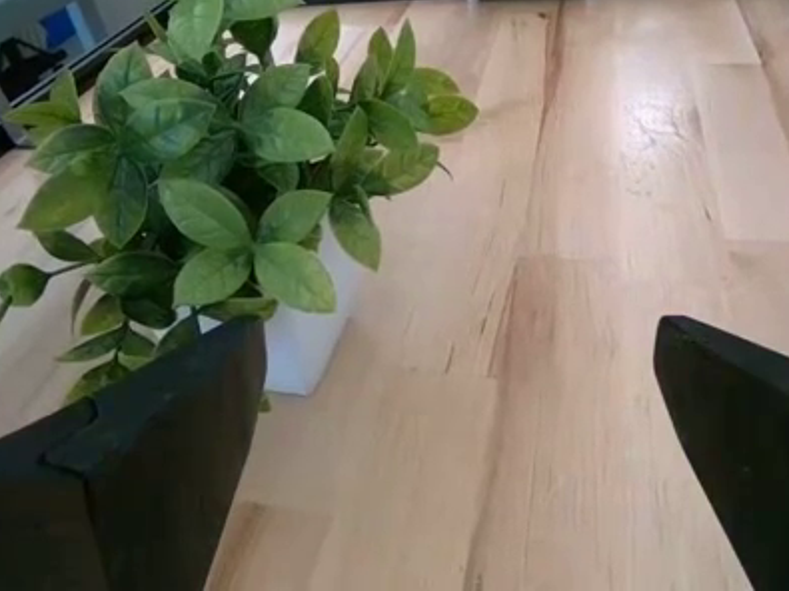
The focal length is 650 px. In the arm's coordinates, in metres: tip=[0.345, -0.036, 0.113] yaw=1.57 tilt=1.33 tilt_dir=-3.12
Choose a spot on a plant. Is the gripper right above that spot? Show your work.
Plant: at (212, 190)
Going straight down, the gripper lands: below the picture
Offset right in the picture ≈ -0.061 m
Offset up in the picture ≈ 0.067 m
Picture right, in the arm's axes = (cos(yaw), sin(yaw)) = (cos(1.57), sin(1.57)) = (0.001, 1.000)
Picture up, in the arm's axes = (-sin(yaw), cos(yaw)) = (-1.000, 0.001)
Move = offset right × picture right + offset up × picture up = -0.061 × (0.001, 1.000) + 0.067 × (-1.000, 0.001) = (-0.067, -0.061) m
Target = tip + move = (0.345, -0.036) + (-0.067, -0.061) = (0.278, -0.097) m
Length of the move = √((-0.067)² + (-0.061)²) = 0.091 m
Lined up (within 0.02 m)? 0.091 ≥ 0.02, so no
